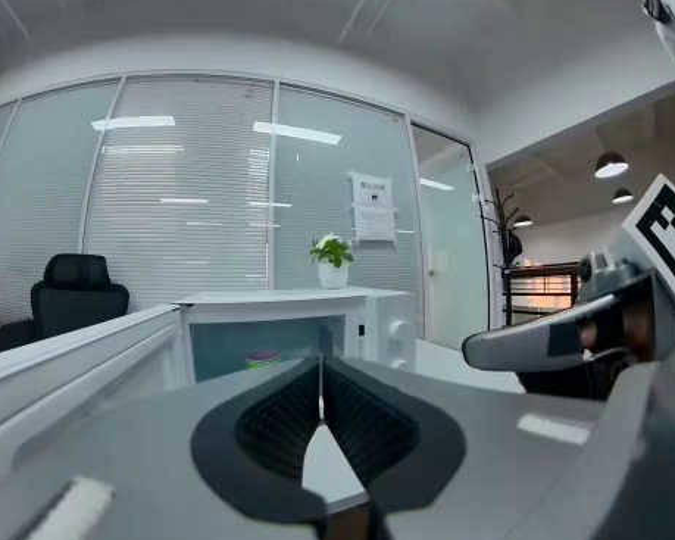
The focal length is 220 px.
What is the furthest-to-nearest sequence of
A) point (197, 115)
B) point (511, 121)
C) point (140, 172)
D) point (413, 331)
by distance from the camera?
point (511, 121) → point (197, 115) → point (140, 172) → point (413, 331)

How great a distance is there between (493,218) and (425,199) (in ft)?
3.061

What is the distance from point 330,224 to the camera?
1325 millimetres

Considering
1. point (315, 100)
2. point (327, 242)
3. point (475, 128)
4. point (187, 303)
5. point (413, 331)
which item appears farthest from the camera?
point (475, 128)

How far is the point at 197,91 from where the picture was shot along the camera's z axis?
0.980 meters

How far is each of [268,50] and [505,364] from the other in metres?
2.051

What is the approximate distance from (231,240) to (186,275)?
0.300 metres

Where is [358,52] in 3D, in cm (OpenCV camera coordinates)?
(21.4, -195.1, 146.9)

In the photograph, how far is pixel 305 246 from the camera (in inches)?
49.46

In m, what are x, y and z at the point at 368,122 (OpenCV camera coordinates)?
(0.247, -1.112, 1.473)

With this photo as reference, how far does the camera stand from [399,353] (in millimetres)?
422

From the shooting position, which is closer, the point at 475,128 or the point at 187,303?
the point at 187,303

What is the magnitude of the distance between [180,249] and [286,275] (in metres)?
0.580

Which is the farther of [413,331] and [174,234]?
[174,234]

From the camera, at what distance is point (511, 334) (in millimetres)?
119

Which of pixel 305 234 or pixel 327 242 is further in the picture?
pixel 305 234

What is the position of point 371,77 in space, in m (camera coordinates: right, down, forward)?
(0.314, -1.647, 1.506)

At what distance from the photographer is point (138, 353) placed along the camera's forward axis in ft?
0.572

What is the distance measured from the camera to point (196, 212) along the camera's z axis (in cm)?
101.1

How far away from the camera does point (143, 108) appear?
2.773 feet

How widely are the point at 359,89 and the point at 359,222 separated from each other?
3.745ft

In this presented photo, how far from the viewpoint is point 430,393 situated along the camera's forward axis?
0.234ft

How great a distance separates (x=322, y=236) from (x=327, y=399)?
122.9 centimetres
